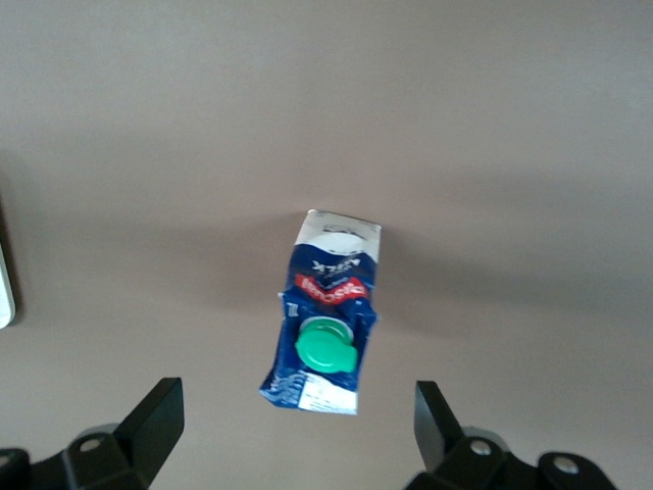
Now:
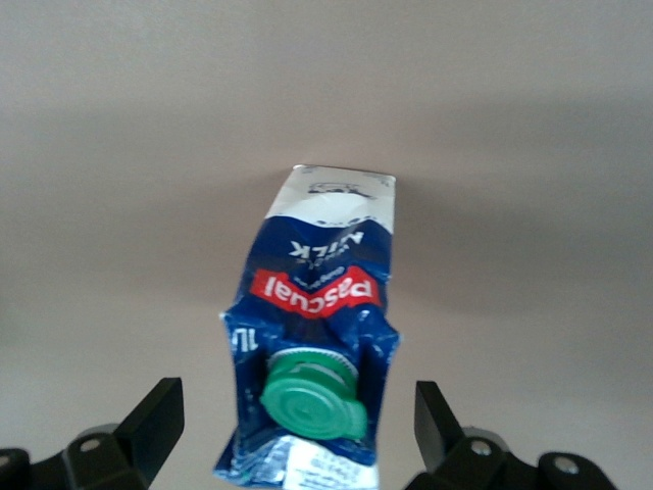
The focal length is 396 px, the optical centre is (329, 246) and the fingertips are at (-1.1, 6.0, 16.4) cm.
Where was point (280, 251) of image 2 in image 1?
[306, 265]
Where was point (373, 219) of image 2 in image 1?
[366, 253]
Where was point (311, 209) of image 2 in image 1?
[325, 242]
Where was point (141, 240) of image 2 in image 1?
[182, 251]
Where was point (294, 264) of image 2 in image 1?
[316, 274]
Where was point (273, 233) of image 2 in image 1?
[302, 254]
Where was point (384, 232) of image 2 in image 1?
[372, 261]
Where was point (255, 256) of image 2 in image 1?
[293, 266]
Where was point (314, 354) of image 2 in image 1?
[330, 320]
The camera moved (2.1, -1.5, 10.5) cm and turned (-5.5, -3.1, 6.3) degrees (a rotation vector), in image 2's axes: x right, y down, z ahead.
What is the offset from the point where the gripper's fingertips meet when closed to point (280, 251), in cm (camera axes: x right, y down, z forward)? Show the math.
In image 1: (306, 265)
Lens distortion: small
Without the rotation = (306, 265) rotated by (5.5, 3.1, -6.3) degrees = (328, 228)
Parallax in x = 328 − 280 = 48 px
Pixels from centre = 328 − 329 = -1 px
Depth = (focal length × move right − pixels from centre × move ahead) ÷ parallax = (396 × 2.1 − (-1) × 10.5) ÷ 48 = (831.6 − (-10.5)) ÷ 48 = 842.1 ÷ 48 = 17.5 cm
Right of the camera = (x − centre x) × depth ÷ focal length = (280 − 329) × 17.5 ÷ 396 = -2.2 cm
Down from the camera = (y − centre y) × depth ÷ focal length = (251 − 246) × 17.5 ÷ 396 = 0.2 cm
Offset = (right, down, depth) − fingertips = (-2.2, 0.2, 17.5) − (-1.1, 6.0, 16.4) = (-1.1, -5.8, 1.1) cm
Would closing now pinch that exact spot? no
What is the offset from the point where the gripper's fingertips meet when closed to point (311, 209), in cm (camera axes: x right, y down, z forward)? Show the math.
In image 1: (325, 242)
Lens distortion: small
Without the rotation = (325, 242) rotated by (5.5, 3.1, -6.3) degrees = (344, 203)
Parallax in x = 344 − 311 = 33 px
Pixels from centre = 344 − 329 = 15 px
Depth = (focal length × move right − pixels from centre × move ahead) ÷ parallax = (396 × 2.1 − 15 × 10.5) ÷ 33 = (831.6 − 157.5) ÷ 33 = 674.1 ÷ 33 = 20.4 cm
Right of the camera = (x − centre x) × depth ÷ focal length = (311 − 329) × 20.4 ÷ 396 = -0.9 cm
Down from the camera = (y − centre y) × depth ÷ focal length = (209 − 246) × 20.4 ÷ 396 = -1.9 cm
Offset = (right, down, depth) − fingertips = (-0.9, -1.9, 20.4) − (-1.1, 6.0, 16.4) = (0.2, -7.9, 4.0) cm
Would closing now pinch that exact spot? no
